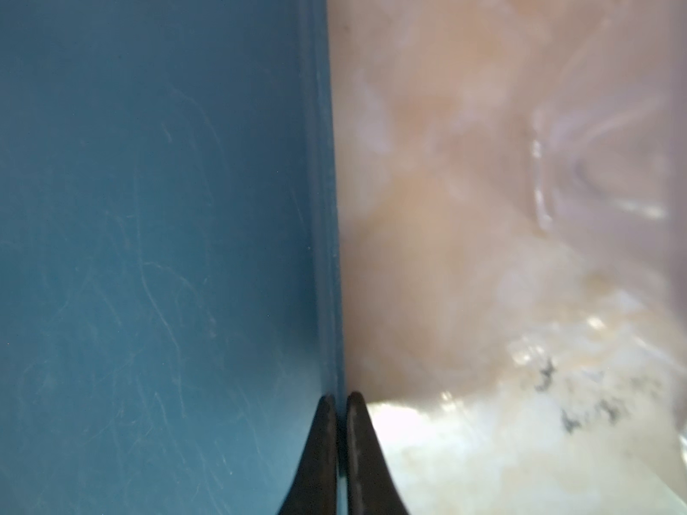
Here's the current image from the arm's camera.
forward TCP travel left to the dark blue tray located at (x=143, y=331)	1.6 cm.
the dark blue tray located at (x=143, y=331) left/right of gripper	Left.
